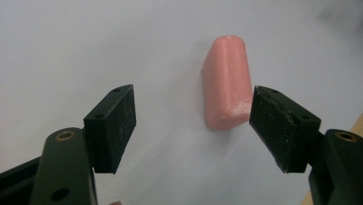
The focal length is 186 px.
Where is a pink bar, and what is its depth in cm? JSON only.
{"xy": [226, 85], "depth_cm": 14.6}
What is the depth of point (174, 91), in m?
0.195
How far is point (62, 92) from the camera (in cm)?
18.2
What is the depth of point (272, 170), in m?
0.178
